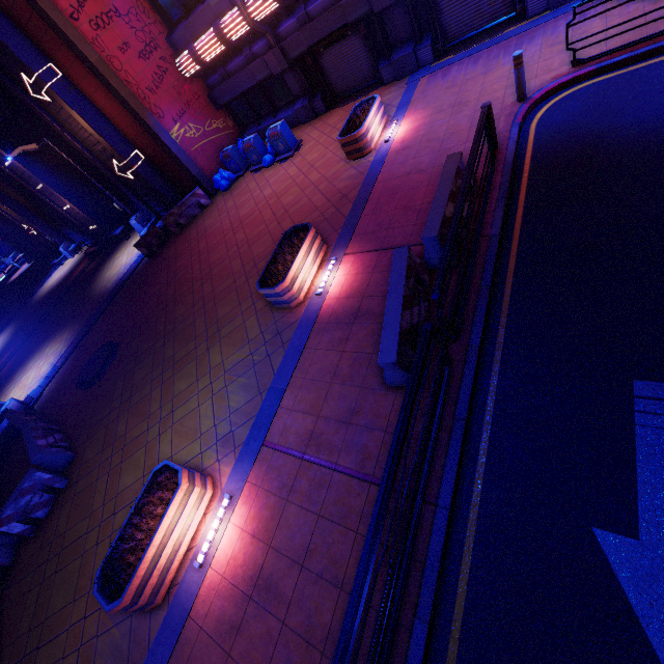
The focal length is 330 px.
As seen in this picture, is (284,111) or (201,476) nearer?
(201,476)

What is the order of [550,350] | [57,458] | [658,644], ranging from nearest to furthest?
1. [658,644]
2. [550,350]
3. [57,458]

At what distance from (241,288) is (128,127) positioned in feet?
36.8

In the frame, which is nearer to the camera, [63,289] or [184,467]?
[184,467]

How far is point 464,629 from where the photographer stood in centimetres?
383

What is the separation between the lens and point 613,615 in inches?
132

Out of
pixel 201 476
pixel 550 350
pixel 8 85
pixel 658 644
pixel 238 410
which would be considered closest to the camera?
pixel 658 644

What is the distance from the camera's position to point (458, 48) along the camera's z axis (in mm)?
11859

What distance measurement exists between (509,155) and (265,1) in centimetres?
1113

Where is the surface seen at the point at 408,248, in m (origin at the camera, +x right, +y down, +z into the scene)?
(1.42, -1.56, 6.20)

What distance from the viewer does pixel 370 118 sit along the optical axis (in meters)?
10.7

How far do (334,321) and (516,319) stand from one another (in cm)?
357

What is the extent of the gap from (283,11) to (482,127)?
11168 mm

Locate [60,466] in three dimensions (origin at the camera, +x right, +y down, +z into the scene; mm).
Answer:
(-7923, 3924, 9695)

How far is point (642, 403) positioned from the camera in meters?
4.13

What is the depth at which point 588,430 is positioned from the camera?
167 inches

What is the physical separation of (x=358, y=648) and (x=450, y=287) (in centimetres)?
540

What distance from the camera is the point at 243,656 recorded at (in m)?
4.67

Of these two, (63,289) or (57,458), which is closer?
(57,458)

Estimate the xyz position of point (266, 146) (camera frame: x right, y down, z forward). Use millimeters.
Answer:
(-3074, -8642, 15492)

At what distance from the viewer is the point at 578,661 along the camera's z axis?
3.30 m

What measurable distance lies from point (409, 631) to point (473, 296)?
4933 millimetres

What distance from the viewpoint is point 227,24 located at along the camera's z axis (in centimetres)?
1302
